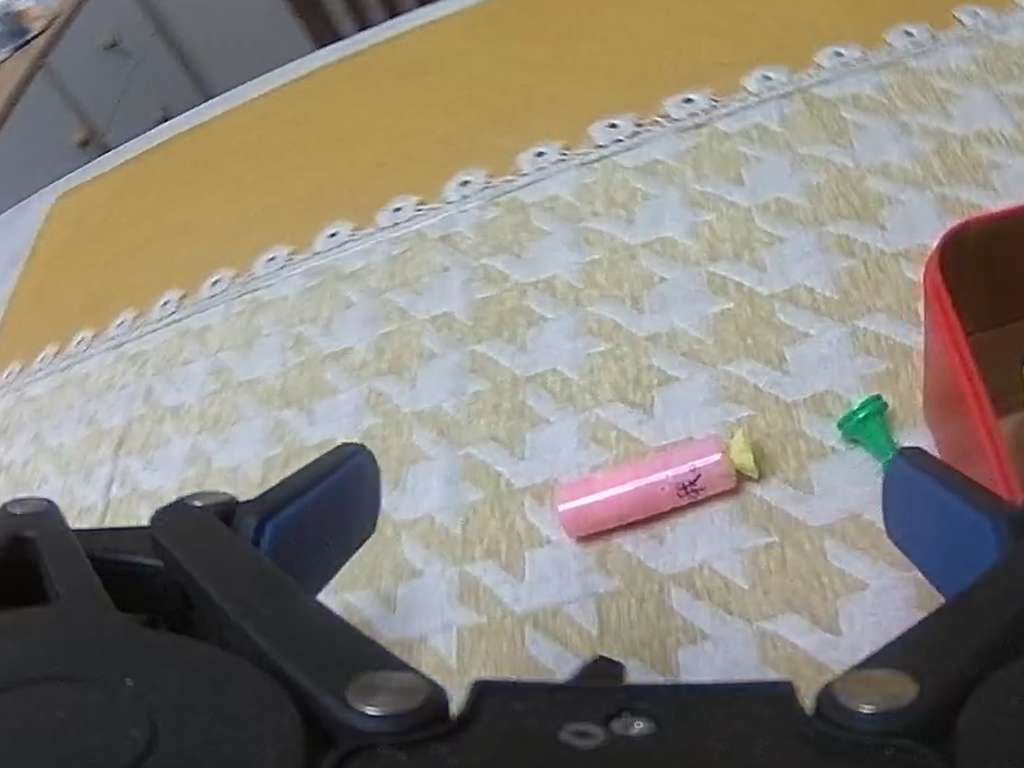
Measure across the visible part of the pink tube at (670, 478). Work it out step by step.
True span ≈ 6.0 cm
Edges: (557, 519), (751, 449)
Apparent span = √((751 − 557)² + (519 − 449)²) = 206 px
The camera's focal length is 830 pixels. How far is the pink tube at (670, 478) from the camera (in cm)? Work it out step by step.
Depth = focal length × true span ÷ apparent span = 830 × 6.0 ÷ 206 = 24.2 cm
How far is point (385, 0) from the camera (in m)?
1.112
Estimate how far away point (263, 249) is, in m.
0.382
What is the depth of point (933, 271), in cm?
19.1
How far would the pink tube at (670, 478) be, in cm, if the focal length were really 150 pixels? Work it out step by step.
Depth = focal length × true span ÷ apparent span = 150 × 6.0 ÷ 206 = 4.4 cm
